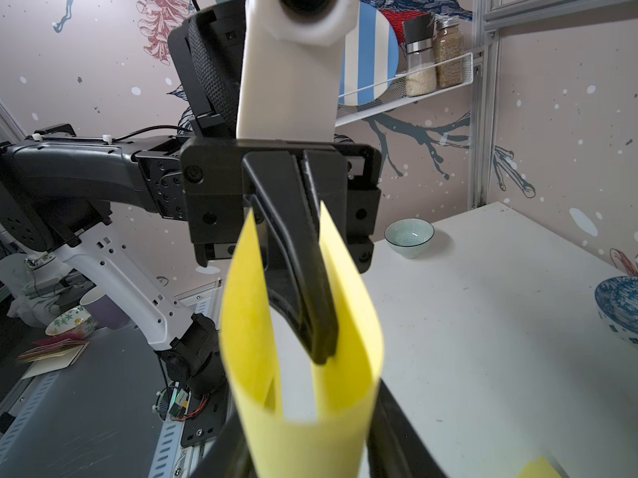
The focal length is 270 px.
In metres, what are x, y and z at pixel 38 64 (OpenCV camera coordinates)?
(-0.534, -0.310, 0.501)

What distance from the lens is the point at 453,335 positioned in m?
0.476

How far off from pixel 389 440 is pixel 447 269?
0.600 m

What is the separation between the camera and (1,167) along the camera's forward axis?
26.8 centimetres

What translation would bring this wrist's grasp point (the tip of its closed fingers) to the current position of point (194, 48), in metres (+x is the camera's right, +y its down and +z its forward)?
(-0.080, -0.164, 0.075)

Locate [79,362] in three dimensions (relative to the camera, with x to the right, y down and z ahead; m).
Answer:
(-0.591, 0.285, 0.658)

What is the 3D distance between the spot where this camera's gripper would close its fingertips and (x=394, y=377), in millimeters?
405

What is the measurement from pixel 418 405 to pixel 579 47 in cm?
63.0

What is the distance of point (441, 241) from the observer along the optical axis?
26.80 inches

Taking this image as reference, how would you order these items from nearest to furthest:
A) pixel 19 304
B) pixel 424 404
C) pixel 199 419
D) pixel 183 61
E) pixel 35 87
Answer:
pixel 183 61 → pixel 424 404 → pixel 199 419 → pixel 35 87 → pixel 19 304

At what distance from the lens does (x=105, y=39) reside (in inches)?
19.97

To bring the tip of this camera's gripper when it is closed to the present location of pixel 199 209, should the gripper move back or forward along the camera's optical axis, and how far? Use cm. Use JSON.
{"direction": "forward", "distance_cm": 3.9}

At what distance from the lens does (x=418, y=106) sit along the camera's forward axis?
2.220 feet

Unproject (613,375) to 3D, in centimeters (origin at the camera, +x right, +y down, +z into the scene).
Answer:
(40.5, 17.5, 37.4)

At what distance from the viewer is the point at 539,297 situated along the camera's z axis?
0.494 m

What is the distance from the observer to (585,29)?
17.91 inches

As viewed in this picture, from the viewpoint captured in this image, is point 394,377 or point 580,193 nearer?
point 394,377

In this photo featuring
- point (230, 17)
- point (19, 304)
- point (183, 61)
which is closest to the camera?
point (230, 17)

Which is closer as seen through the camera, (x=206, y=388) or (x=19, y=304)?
(x=206, y=388)

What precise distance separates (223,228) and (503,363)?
475mm

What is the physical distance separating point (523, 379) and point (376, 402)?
453 mm

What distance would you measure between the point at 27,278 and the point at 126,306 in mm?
1141

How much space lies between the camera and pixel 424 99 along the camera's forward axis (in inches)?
26.44

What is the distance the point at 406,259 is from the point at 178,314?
504 mm

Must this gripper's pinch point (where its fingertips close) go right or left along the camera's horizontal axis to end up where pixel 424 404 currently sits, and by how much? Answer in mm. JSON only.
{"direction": "right", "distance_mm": 158}

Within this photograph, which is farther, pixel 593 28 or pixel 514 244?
pixel 514 244

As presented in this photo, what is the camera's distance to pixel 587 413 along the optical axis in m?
0.349
